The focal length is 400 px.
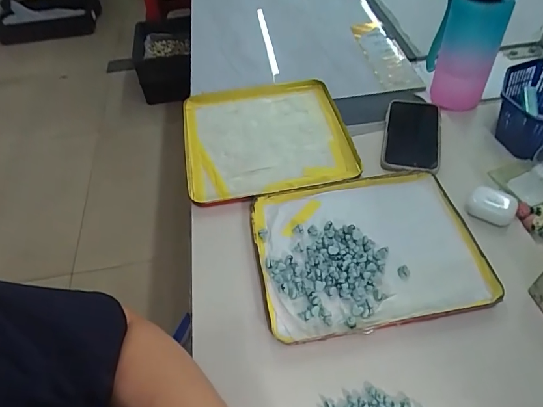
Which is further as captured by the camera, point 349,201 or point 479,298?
point 349,201

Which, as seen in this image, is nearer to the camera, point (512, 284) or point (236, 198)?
point (512, 284)

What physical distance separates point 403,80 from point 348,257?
0.432m

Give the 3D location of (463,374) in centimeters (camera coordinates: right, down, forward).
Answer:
(17.8, 15.9, 37.6)

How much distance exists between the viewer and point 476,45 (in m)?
0.617

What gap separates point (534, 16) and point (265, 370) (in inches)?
31.91

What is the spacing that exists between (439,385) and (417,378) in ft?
0.066

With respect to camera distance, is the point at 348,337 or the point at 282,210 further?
the point at 282,210

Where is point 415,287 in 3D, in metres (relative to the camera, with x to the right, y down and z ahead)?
(0.157, 0.092, 0.442)

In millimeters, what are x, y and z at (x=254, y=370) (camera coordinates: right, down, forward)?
(-16, 164, 397)

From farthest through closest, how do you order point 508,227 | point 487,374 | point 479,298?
1. point 508,227
2. point 479,298
3. point 487,374

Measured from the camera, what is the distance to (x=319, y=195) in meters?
0.542

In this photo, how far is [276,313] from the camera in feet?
1.414

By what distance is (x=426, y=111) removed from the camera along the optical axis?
0.648m

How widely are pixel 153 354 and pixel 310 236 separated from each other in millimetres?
222

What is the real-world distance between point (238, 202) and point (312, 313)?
0.617 feet

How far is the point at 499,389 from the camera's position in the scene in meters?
0.365

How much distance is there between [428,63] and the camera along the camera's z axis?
71.6 centimetres

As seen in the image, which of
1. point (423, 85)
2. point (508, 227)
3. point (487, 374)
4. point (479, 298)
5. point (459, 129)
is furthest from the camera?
point (423, 85)

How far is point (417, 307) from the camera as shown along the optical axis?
0.423 meters

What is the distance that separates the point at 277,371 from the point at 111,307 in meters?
0.171

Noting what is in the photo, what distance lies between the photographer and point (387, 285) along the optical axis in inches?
17.56

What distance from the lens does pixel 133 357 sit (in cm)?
35.5
